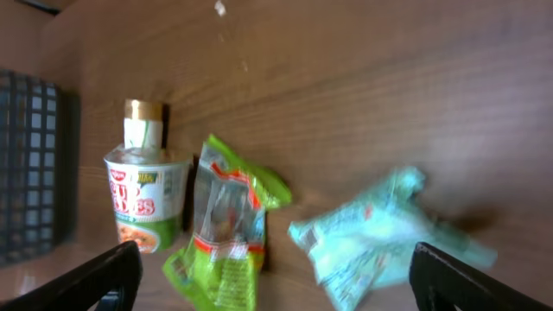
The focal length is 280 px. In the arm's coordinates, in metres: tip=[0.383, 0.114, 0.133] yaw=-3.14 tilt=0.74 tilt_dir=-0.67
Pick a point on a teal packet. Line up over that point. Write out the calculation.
Teal packet: pixel (358, 241)
Going straight down, the gripper lands at: (371, 208)
Error right in the picture ~ -0.011 m
Error up in the picture ~ -0.025 m
Picture right, in the arm's axes = (cos(yaw), sin(yaw)) = (cos(-3.14), sin(-3.14)) = (-1.000, -0.002)
Picture up, in the arm's axes = (-sin(yaw), cos(yaw)) = (0.002, -1.000)
Move = error right * picture right + error up * picture up = -0.011 * (-1.000, -0.002) + (-0.025) * (0.002, -1.000) = (0.011, 0.025) m
Goal = tip + move = (0.383, 0.114) + (0.011, 0.025) = (0.394, 0.139) m
Distance to move = sqrt(0.011**2 + 0.025**2) = 0.027 m
Lined up to begin with (within 0.02 m)? 0.027 >= 0.02, so no
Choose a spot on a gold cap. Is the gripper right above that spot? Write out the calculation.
Gold cap: pixel (144, 111)
Going straight down, the gripper lands at: (371, 208)
Error right in the picture ~ -0.296 m
Error up in the picture ~ 0.090 m
Picture right, in the arm's axes = (cos(yaw), sin(yaw)) = (cos(-3.14), sin(-3.14)) = (-1.000, -0.002)
Picture up, in the arm's axes = (-sin(yaw), cos(yaw)) = (0.002, -1.000)
Move = error right * picture right + error up * picture up = -0.296 * (-1.000, -0.002) + 0.090 * (0.002, -1.000) = (0.296, -0.089) m
Goal = tip + move = (0.383, 0.114) + (0.296, -0.089) = (0.679, 0.025) m
Distance to move = sqrt(0.296**2 + (-0.089)**2) = 0.309 m
Lined up (within 0.02 m)? 0.309 >= 0.02, so no
